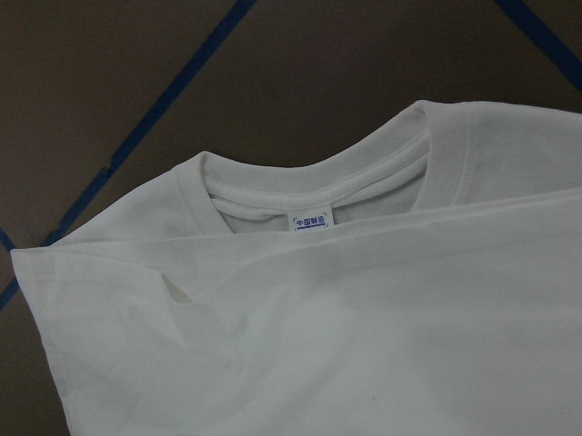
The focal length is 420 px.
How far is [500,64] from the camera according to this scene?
0.232m

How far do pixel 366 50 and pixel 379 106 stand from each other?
0.113 ft

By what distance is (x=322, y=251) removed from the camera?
264 millimetres

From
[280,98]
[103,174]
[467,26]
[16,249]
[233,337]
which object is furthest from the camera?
[16,249]

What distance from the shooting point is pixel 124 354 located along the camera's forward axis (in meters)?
0.330

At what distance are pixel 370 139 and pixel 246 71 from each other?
0.307ft

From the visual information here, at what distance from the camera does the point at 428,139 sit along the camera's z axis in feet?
0.782

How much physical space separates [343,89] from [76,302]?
265mm

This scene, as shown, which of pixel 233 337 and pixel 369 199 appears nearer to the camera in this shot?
pixel 369 199

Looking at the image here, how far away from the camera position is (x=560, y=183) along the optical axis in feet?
0.750

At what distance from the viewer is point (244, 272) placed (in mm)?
284

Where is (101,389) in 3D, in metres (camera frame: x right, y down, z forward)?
(-0.157, 0.142, 0.346)

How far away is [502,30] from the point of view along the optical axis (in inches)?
9.03

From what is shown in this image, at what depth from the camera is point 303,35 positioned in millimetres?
260

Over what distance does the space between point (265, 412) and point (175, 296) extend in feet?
0.348

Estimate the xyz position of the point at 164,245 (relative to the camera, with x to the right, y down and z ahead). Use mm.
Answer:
(-93, 21, 305)

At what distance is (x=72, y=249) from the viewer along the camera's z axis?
0.333m

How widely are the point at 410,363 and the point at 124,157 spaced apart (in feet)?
0.810

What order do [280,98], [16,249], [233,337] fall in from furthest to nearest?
[16,249] > [233,337] > [280,98]

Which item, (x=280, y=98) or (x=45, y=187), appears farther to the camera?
(x=45, y=187)

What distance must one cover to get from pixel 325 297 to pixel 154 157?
15.7 centimetres

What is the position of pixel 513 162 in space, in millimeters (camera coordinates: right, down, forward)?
(123, -30, 234)

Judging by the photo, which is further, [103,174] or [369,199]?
[103,174]
